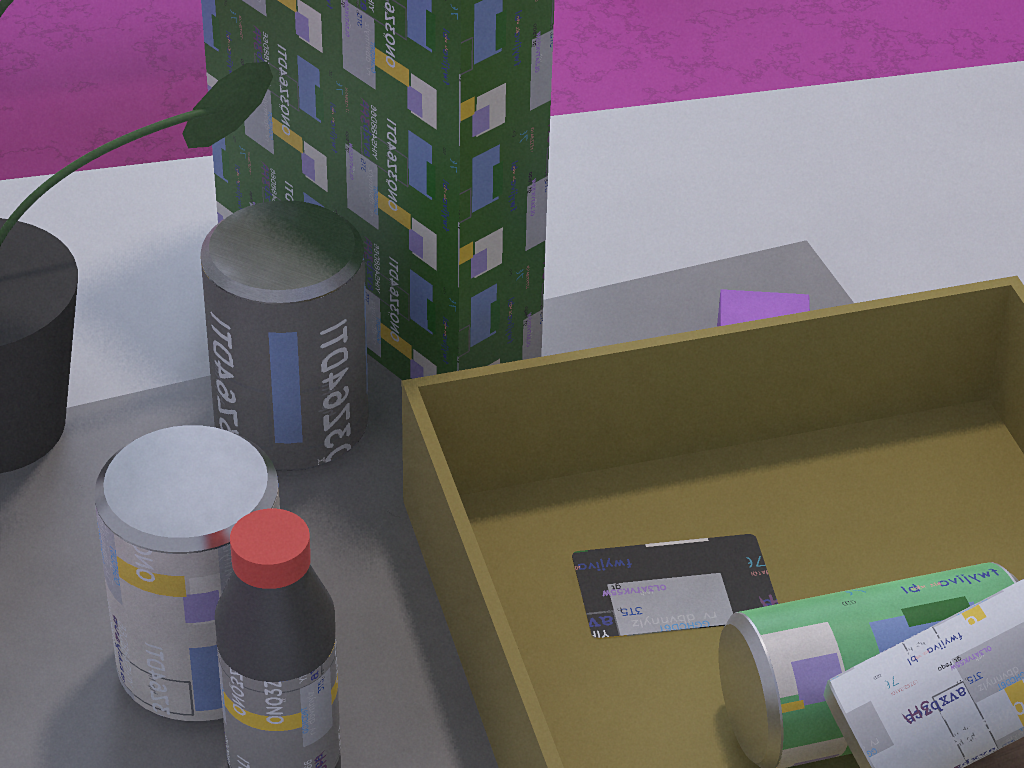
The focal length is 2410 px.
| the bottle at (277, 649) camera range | 36 in |
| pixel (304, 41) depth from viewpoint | 44 in |
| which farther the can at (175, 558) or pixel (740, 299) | pixel (740, 299) |
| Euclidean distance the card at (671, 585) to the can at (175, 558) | 10 in |
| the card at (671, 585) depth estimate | 43 in |
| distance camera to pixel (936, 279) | 50 in |
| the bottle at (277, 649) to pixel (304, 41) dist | 13 in |
